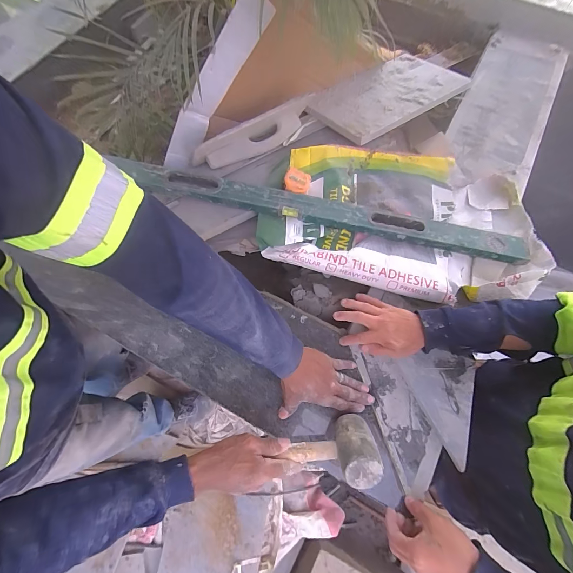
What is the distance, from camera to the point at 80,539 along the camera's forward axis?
0.32 metres

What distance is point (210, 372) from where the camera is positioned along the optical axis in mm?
560

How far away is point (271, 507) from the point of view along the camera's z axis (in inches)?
45.09

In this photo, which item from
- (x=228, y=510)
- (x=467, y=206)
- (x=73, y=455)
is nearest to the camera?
(x=73, y=455)

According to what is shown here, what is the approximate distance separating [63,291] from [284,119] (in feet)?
2.04

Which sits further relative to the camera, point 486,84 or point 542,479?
point 486,84

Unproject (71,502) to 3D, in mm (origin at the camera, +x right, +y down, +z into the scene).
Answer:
(-243, 244, 339)

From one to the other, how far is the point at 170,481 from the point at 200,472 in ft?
0.12

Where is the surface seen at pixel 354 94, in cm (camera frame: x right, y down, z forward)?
(18.4, -51.6, 80.8)

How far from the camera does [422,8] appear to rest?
0.95 metres

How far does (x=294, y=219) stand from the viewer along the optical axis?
64.2cm

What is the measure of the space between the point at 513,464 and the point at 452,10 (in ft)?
4.03

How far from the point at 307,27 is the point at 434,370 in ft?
2.20

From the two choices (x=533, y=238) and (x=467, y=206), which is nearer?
(x=533, y=238)

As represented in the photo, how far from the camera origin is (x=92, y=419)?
573 mm

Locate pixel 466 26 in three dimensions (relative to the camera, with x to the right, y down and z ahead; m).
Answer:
(0.571, -0.824, 0.949)

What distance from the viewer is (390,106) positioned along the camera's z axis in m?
0.76

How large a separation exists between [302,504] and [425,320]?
1.04 m

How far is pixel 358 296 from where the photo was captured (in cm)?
57.9

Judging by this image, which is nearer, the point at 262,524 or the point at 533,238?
the point at 533,238

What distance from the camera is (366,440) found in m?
0.44

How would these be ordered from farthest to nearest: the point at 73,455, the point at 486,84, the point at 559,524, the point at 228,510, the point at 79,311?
the point at 228,510 → the point at 486,84 → the point at 79,311 → the point at 73,455 → the point at 559,524

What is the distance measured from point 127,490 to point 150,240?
0.31 meters
